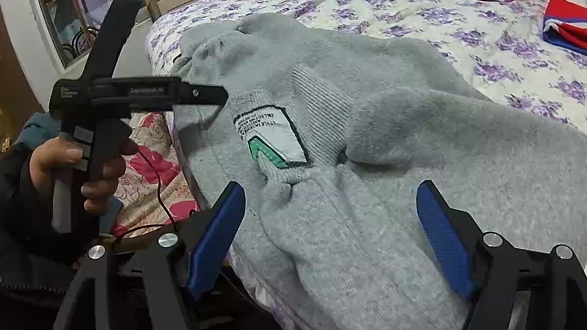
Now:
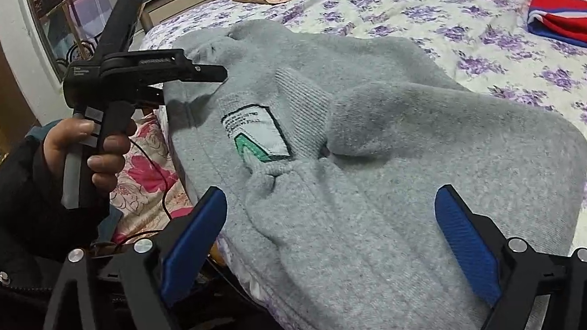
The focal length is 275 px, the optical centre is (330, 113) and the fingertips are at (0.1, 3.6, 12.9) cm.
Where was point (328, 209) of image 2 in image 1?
[350, 223]
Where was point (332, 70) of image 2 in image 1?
[348, 70]
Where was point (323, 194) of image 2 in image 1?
[344, 207]
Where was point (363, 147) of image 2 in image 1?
[385, 155]
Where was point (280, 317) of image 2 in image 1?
[287, 325]
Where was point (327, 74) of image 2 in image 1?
[343, 74]
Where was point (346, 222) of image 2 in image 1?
[369, 238]
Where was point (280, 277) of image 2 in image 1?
[292, 288]
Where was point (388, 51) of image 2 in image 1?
[406, 53]
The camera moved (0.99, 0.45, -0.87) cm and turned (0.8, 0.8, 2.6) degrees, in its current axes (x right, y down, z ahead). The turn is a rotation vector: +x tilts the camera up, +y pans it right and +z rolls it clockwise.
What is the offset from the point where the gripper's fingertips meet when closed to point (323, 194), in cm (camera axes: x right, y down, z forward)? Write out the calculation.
In image 1: (344, 207)
Lens distortion: small
Without the rotation = (344, 207) rotated by (-0.8, -0.8, -2.6) degrees = (345, 211)
Parallax in x = 345 - 323 = 22 px
Pixels from centre = 345 - 330 = 15 px
Depth = (focal length * move right - pixels from centre * move ahead) / parallax = (275 * 0.99 - 15 * (-0.87)) / 22 = (272.25 - (-13.05)) / 22 = 285.3 / 22 = 13.0 cm
Right of the camera ≈ -0.4 cm
Down from the camera ≈ 4.0 cm
From the fingertips = (right, down, depth) - fingertips = (-0.4, 4.0, 13.0) - (0.1, 3.6, 12.9) = (-0.5, 0.4, 0.1) cm
Between the fingers? yes
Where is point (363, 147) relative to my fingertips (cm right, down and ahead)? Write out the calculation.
In image 1: (385, 155)
Lens distortion: small
Without the rotation = (385, 155) rotated by (-0.8, -0.8, -2.6) degrees = (383, 156)
Parallax in x = 383 - 363 = 20 px
Pixels from centre = 383 - 330 = 53 px
Depth = (focal length * move right - pixels from centre * move ahead) / parallax = (275 * 0.99 - 53 * (-0.87)) / 20 = (272.25 - (-46.11)) / 20 = 318.36 / 20 = 15.9 cm
Right of the camera = (x - centre x) * depth / focal length = (363 - 330) * 15.9 / 275 = 1.9 cm
Down from the camera = (y - centre y) * depth / focal length = (147 - 113) * 15.9 / 275 = 2.0 cm
From the fingertips = (right, down, depth) - fingertips = (1.9, 2.0, 15.9) - (0.1, 3.6, 12.9) = (1.8, -1.6, 3.0) cm
Between the fingers? no
